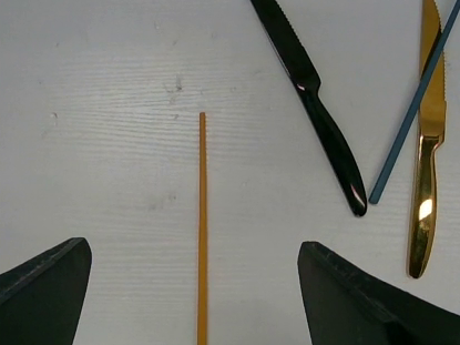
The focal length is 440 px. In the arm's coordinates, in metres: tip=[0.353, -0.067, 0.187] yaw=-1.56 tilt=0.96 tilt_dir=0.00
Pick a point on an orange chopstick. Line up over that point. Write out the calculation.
Orange chopstick: at (202, 241)
Where the gripper would land: (201, 240)
Offset right in the picture ≈ 0.001 m
Offset up in the picture ≈ -0.001 m
Picture right, in the arm's axes = (cos(yaw), sin(yaw)) = (cos(-1.56), sin(-1.56)) = (0.011, -1.000)
Picture up, in the arm's axes = (-sin(yaw), cos(yaw)) = (1.000, 0.011)
Move = offset right × picture right + offset up × picture up = 0.001 × (0.011, -1.000) + (-0.001) × (1.000, 0.011) = (-0.001, -0.001) m
Target = tip + move = (0.353, -0.067) + (-0.001, -0.001) = (0.352, -0.068) m
Length of the move = √((-0.001)² + (-0.001)²) = 0.001 m
Lined up already (within 0.02 m)? 0.001 < 0.02, so yes
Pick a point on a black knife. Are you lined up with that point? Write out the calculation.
Black knife: at (300, 71)
Where the gripper would land: (201, 240)
Offset right in the picture ≈ 0.073 m
Offset up in the picture ≈ 0.123 m
Picture right, in the arm's axes = (cos(yaw), sin(yaw)) = (cos(-1.56), sin(-1.56)) = (0.011, -1.000)
Picture up, in the arm's axes = (-sin(yaw), cos(yaw)) = (1.000, 0.011)
Move = offset right × picture right + offset up × picture up = 0.073 × (0.011, -1.000) + 0.123 × (1.000, 0.011) = (0.124, -0.072) m
Target = tip + move = (0.353, -0.067) + (0.124, -0.072) = (0.477, -0.139) m
Length of the move = √(0.124² + (-0.072)²) = 0.143 m
Lined up (within 0.02 m)? 0.143 ≥ 0.02, so no
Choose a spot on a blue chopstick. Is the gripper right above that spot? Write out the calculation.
Blue chopstick: at (421, 88)
Where the gripper would land: (201, 240)
Offset right in the picture ≈ 0.163 m
Offset up in the picture ≈ 0.111 m
Picture right, in the arm's axes = (cos(yaw), sin(yaw)) = (cos(-1.56), sin(-1.56)) = (0.011, -1.000)
Picture up, in the arm's axes = (-sin(yaw), cos(yaw)) = (1.000, 0.011)
Move = offset right × picture right + offset up × picture up = 0.163 × (0.011, -1.000) + 0.111 × (1.000, 0.011) = (0.113, -0.162) m
Target = tip + move = (0.353, -0.067) + (0.113, -0.162) = (0.466, -0.229) m
Length of the move = √(0.113² + (-0.162)²) = 0.198 m
Lined up (within 0.02 m)? 0.198 ≥ 0.02, so no
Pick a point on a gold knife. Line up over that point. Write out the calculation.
Gold knife: at (428, 138)
Where the gripper would land: (201, 240)
Offset right in the picture ≈ 0.167 m
Offset up in the picture ≈ 0.074 m
Picture right, in the arm's axes = (cos(yaw), sin(yaw)) = (cos(-1.56), sin(-1.56)) = (0.011, -1.000)
Picture up, in the arm's axes = (-sin(yaw), cos(yaw)) = (1.000, 0.011)
Move = offset right × picture right + offset up × picture up = 0.167 × (0.011, -1.000) + 0.074 × (1.000, 0.011) = (0.076, -0.166) m
Target = tip + move = (0.353, -0.067) + (0.076, -0.166) = (0.429, -0.233) m
Length of the move = √(0.076² + (-0.166)²) = 0.183 m
Lined up already (within 0.02 m)? 0.183 ≥ 0.02, so no
